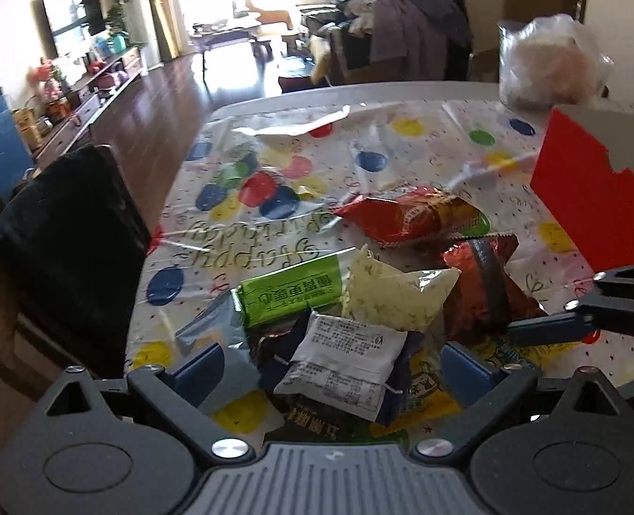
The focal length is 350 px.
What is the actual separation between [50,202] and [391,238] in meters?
0.507

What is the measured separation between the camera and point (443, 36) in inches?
62.06

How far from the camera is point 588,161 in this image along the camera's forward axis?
0.252 metres

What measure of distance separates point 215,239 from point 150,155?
223.0 cm

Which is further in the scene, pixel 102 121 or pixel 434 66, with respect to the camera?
pixel 102 121

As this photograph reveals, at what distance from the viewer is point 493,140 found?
43.4 cm

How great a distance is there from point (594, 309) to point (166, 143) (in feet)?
8.551

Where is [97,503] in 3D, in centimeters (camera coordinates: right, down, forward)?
(-3.6, 4.0, 3.8)

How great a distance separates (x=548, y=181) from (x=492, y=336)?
21.5 cm

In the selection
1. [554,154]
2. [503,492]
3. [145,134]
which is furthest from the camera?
[145,134]

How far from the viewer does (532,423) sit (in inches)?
2.29

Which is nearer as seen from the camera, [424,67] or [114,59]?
[424,67]

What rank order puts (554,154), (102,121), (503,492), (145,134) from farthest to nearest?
1. (102,121)
2. (145,134)
3. (554,154)
4. (503,492)

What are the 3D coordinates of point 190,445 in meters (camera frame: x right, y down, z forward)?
(-0.026, 0.038, 0.061)

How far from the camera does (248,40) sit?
2959mm

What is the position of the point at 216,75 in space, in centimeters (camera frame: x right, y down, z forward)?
(-107.6, -192.3, 323.8)

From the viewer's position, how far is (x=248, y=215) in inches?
14.14

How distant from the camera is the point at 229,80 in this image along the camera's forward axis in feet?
10.022

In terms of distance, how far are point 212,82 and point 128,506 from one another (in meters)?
3.648

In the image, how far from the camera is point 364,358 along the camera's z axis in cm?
19.4

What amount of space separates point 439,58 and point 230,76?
226.2cm

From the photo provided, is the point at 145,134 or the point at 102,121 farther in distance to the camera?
the point at 102,121

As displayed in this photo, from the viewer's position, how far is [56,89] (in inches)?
81.41
